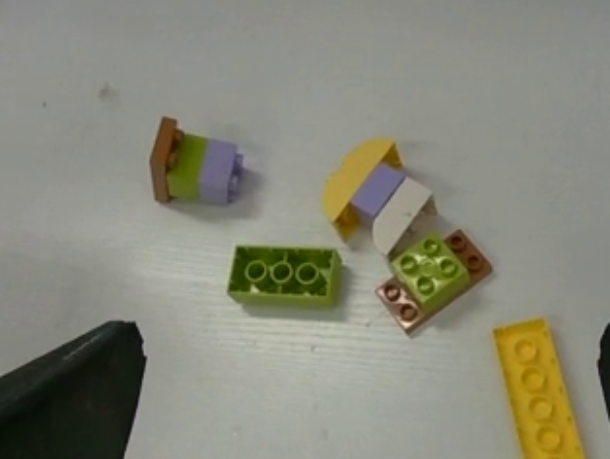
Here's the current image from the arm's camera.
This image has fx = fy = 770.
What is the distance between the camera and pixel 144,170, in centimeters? It's 53.8 cm away.
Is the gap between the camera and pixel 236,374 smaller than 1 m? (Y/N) Y
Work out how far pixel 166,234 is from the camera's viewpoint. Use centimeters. 51.3 cm from the camera.
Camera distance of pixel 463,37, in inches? Its depth is about 20.2 in.
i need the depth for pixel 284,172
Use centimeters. Pixel 284,172 sits about 50.8 cm away.
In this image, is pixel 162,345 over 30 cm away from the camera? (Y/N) Y
